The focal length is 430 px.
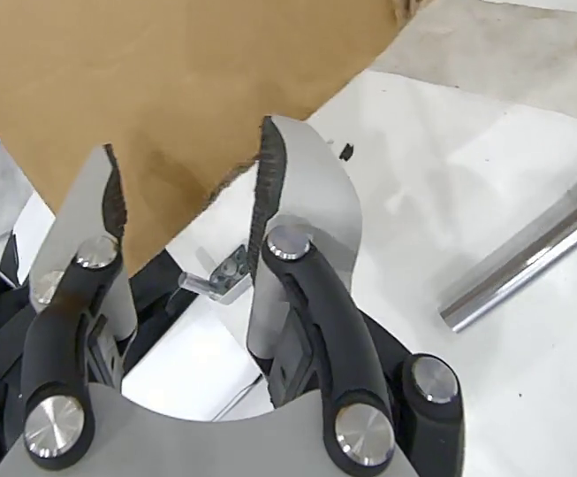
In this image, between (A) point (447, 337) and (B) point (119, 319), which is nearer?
(B) point (119, 319)

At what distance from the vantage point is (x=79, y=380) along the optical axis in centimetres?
6.6

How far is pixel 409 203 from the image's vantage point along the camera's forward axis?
24.5 centimetres

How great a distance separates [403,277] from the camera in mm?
255

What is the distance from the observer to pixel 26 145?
159mm

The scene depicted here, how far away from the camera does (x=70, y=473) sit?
0.191ft

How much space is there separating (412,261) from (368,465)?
0.644ft

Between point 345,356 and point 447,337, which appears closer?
point 345,356

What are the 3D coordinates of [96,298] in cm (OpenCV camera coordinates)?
(-3.6, 1.1, 7.9)

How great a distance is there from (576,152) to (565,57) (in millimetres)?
45

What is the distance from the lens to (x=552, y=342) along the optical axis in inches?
9.20

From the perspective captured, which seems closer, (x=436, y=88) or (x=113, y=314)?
(x=113, y=314)

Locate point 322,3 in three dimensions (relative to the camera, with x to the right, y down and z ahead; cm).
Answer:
(1.0, -6.8, 11.4)

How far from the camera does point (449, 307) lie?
0.241 meters

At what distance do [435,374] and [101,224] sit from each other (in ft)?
0.236

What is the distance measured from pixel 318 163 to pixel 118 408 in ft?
0.212

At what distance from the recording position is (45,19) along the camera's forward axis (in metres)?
0.136
